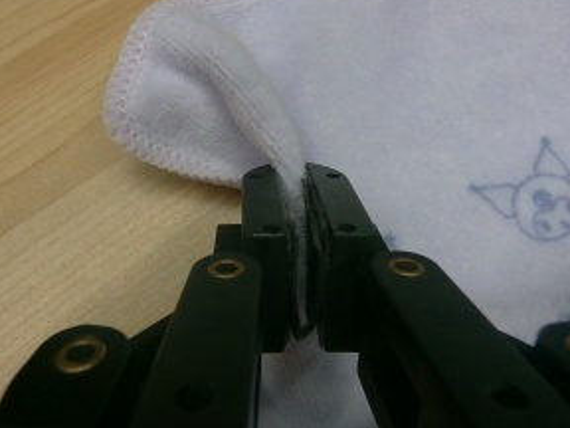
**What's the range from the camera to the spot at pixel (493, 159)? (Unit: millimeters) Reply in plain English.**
The distance from the camera to the spot at pixel (493, 159) is 116 millimeters.

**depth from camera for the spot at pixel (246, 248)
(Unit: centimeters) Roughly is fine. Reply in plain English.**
The depth of the spot at pixel (246, 248) is 8 centimeters.

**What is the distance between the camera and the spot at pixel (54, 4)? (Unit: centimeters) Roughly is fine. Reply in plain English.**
From the lens, the spot at pixel (54, 4) is about 13 centimeters away.

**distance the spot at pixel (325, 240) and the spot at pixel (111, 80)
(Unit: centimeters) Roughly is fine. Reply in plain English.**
The distance separating the spot at pixel (325, 240) and the spot at pixel (111, 80) is roughly 6 centimeters.

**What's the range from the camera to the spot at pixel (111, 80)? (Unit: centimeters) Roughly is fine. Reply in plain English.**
From where the picture was taken, the spot at pixel (111, 80) is about 10 centimeters away.

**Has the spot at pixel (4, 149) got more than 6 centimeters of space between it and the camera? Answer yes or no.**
yes

